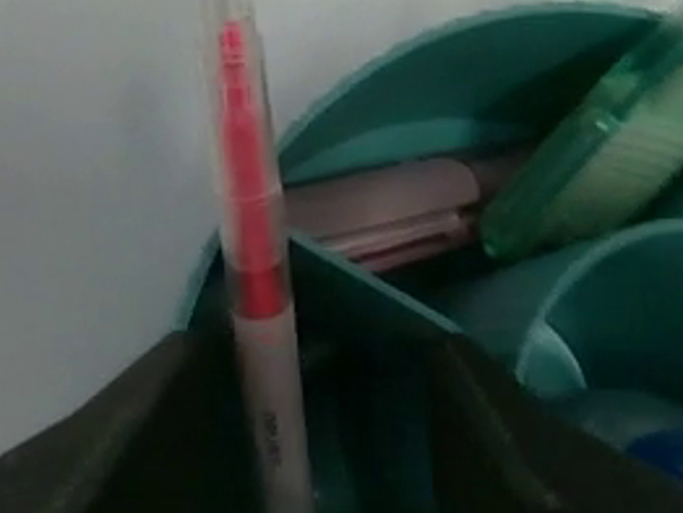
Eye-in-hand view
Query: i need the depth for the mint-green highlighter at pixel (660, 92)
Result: 0.18m
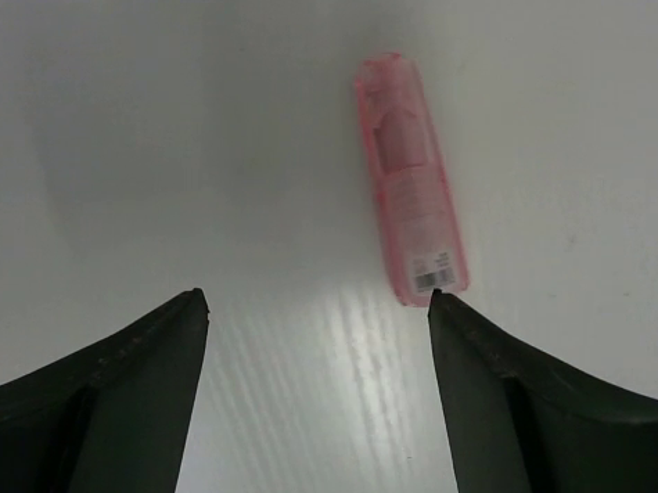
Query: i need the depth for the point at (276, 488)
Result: 0.21m
